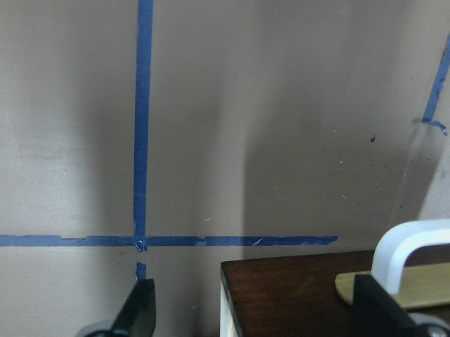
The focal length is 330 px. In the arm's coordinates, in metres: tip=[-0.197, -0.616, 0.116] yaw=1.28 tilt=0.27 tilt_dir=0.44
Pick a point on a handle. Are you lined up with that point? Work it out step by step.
Handle: at (406, 236)
Where the gripper would land: (215, 193)
Error right in the picture ≈ 0.077 m
Error up in the picture ≈ 0.022 m, ignoring height (the point only appears below the landing spot because of the viewpoint)
Picture right, in the arm's axes = (cos(yaw), sin(yaw)) = (cos(1.28), sin(1.28)) = (0.287, 0.958)
Picture up, in the arm's axes = (-sin(yaw), cos(yaw)) = (-0.958, 0.287)
Move = error right * picture right + error up * picture up = 0.077 * (0.287, 0.958) + 0.022 * (-0.958, 0.287) = (0.001, 0.080) m
Target = tip + move = (-0.197, -0.616) + (0.001, 0.080) = (-0.196, -0.536) m
Length of the move = sqrt(0.001^2 + 0.080^2) = 0.080 m
Lined up (within 0.02 m)? 0.080 >= 0.02, so no
